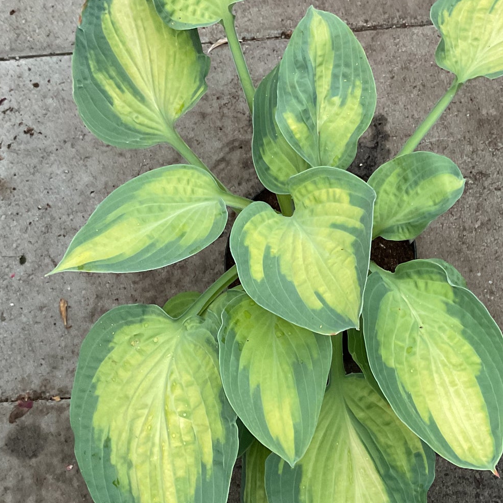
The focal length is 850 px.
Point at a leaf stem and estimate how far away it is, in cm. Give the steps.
Position in the image: (239, 58)
Opposite edges: (228, 8), (252, 112)
Apparent span = sqrt((252 - 228)^2 + (112 - 8)^2) = 107 px
True span: about 7.4 cm
Depth = focal length * true span / apparent span = 850 * 7.4 / 107 = 58.8 cm
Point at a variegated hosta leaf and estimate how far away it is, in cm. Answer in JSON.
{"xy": [155, 432], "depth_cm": 48.8}
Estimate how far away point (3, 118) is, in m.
0.815
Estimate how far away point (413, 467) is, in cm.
54.0
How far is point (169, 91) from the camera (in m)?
0.551
